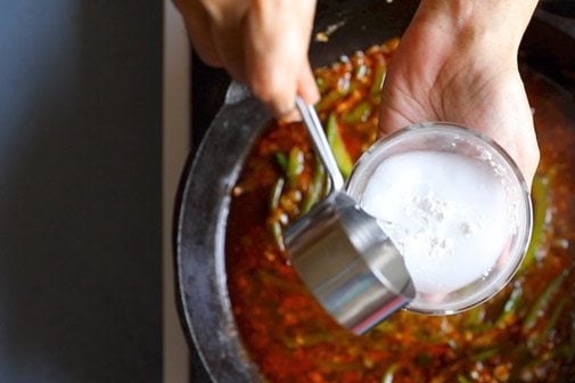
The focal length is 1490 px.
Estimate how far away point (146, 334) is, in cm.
81.0
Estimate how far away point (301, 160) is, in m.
0.792
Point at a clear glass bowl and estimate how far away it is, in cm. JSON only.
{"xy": [446, 211], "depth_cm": 68.3}
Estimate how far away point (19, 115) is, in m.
0.804
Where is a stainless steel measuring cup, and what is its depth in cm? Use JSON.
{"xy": [346, 250], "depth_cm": 65.4}
